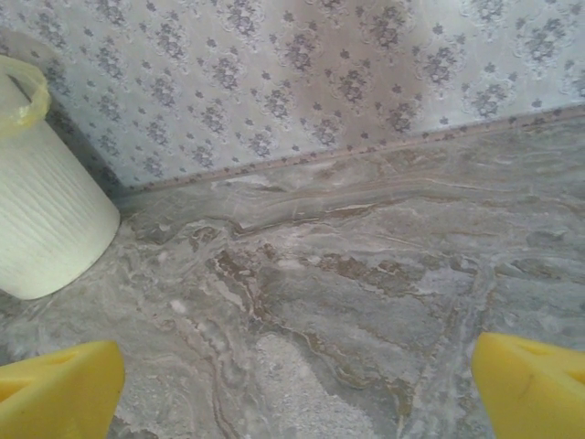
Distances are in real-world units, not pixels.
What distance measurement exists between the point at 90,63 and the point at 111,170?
22.7cm

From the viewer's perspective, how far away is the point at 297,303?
402 millimetres

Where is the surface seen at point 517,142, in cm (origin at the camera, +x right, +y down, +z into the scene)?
(28.9, -10.0, 45.6)

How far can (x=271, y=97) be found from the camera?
1.758ft

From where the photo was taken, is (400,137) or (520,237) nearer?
(520,237)

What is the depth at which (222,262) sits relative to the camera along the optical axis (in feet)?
1.60

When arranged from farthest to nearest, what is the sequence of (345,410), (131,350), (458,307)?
1. (131,350)
2. (458,307)
3. (345,410)

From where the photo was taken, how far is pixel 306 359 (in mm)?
352

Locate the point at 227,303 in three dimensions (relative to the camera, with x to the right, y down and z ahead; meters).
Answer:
(-0.081, 0.102, 0.436)

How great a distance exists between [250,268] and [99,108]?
402 mm

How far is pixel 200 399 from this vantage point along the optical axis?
1.185 ft

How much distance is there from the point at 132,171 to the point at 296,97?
14.99 inches

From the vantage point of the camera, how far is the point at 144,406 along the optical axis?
0.38 meters

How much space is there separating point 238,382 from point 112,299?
26.1 cm

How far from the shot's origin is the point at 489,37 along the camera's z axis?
0.43 metres

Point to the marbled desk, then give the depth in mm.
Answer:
[319,274], 419 mm

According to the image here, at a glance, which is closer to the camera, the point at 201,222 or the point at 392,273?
the point at 392,273

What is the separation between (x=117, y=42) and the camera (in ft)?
1.69
